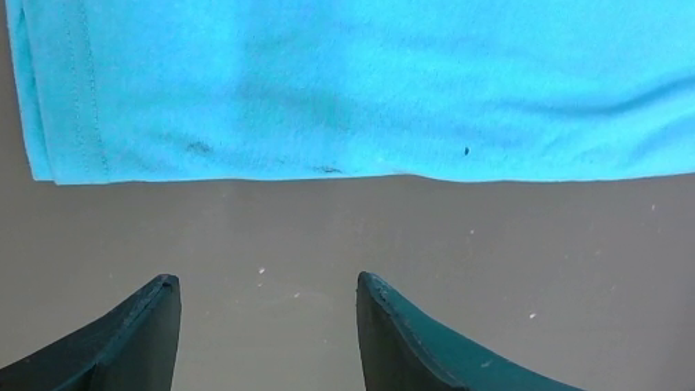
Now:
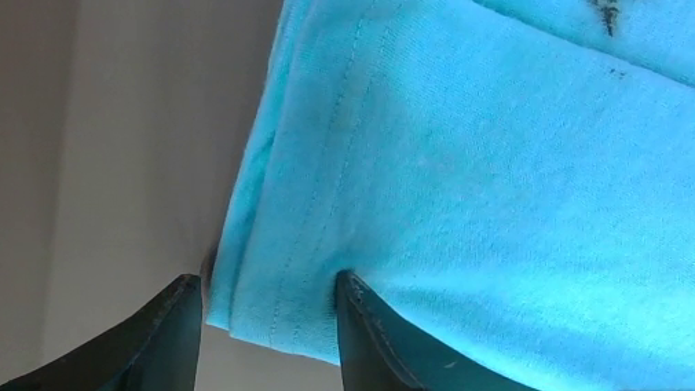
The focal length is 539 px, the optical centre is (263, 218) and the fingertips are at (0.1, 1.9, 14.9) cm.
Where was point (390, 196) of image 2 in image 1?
[125, 30]
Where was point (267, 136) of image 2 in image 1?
[19, 10]
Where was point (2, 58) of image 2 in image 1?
out of view
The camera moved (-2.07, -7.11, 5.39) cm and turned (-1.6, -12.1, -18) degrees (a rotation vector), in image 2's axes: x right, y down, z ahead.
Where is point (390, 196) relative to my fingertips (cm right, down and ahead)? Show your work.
Match in image 1: (125, 30)
Lens distortion: small
Corrected for the turn = (125, 30) rotated by (1.6, 12.1, 18) degrees = (305, 1)
Parallax in y = 1 - 196 = -195 px
Pixels from centre = 1 - 218 = -217 px
Depth = (focal length * move down - pixels from centre * move ahead) / parallax = (539 * (-7.11) - (-217) * 5.39) / (-195) = (-3832.29 - (-1169.63)) / (-195) = -2662.66 / (-195) = 13.7 cm
Right of the camera = (x - centre x) * depth / focal length = (390 - 263) * 13.7 / 539 = 3.2 cm
Down from the camera = (y - centre y) * depth / focal length = (196 - 218) * 13.7 / 539 = -0.6 cm
Offset = (right, down, depth) - fingertips = (3.2, -0.6, 13.7) - (0.1, 1.9, 14.9) = (3.1, -2.5, -1.2) cm
If I closed now, would that point be between the fingertips? no
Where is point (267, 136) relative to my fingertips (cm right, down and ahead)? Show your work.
Match in image 1: (19, 10)
Lens distortion: small
Corrected for the turn = (19, 10) rotated by (1.6, 12.1, 18) degrees = (215, -41)
Parallax in y = -41 - 136 = -177 px
Pixels from centre = -41 - 218 = -259 px
Depth = (focal length * move down - pixels from centre * move ahead) / parallax = (539 * (-7.11) - (-259) * 5.39) / (-177) = (-3832.29 - (-1396.01)) / (-177) = -2436.28 / (-177) = 13.8 cm
Right of the camera = (x - centre x) * depth / focal length = (267 - 263) * 13.8 / 539 = 0.1 cm
Down from the camera = (y - centre y) * depth / focal length = (136 - 218) * 13.8 / 539 = -2.1 cm
Offset = (right, down, depth) - fingertips = (0.1, -2.1, 13.8) - (0.1, 1.9, 14.9) = (0.0, -4.0, -1.1) cm
If I closed now, would that point be between the fingertips? no
